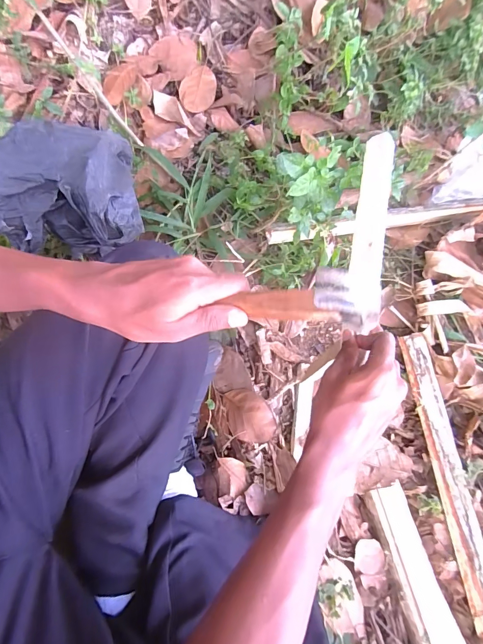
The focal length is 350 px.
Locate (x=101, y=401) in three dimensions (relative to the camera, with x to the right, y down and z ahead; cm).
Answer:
(-16.0, 9.1, 40.2)

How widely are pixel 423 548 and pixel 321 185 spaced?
52.0 centimetres

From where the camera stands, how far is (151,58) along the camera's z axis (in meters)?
0.67

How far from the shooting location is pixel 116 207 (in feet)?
1.59

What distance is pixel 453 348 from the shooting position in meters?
0.58

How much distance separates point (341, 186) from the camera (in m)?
0.59

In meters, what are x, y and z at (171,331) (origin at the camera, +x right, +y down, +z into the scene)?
(-0.056, 0.008, 0.281)

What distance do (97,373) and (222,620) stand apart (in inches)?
10.19

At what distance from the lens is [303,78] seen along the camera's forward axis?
0.66 metres

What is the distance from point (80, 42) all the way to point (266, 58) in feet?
1.15

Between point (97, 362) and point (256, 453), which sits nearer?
point (97, 362)

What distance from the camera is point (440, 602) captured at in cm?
46.7

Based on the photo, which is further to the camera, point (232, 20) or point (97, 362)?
point (232, 20)

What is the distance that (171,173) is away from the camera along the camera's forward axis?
62.4 centimetres

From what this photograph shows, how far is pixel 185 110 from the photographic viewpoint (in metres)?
0.66

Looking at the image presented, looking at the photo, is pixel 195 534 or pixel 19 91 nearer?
pixel 195 534

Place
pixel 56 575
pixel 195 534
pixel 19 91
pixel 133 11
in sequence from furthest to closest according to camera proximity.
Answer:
pixel 133 11 → pixel 19 91 → pixel 195 534 → pixel 56 575

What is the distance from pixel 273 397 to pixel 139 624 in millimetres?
324

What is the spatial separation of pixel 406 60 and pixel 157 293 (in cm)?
78.0

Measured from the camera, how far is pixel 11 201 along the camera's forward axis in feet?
1.49

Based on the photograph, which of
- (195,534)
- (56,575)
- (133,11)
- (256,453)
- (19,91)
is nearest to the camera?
(56,575)

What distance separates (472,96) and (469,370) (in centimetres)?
60.2

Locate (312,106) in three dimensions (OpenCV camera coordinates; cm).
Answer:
(13.7, -41.8, 68.1)
